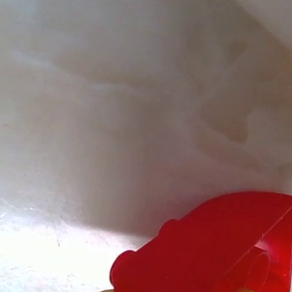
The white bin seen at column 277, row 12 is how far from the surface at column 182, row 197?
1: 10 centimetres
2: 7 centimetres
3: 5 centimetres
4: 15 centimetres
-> 3: 5 centimetres
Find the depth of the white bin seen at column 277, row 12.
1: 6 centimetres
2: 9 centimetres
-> 2: 9 centimetres
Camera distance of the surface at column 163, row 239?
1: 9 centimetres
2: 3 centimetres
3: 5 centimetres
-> 1: 9 centimetres
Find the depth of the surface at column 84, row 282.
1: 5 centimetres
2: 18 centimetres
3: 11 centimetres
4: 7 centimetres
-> 3: 11 centimetres
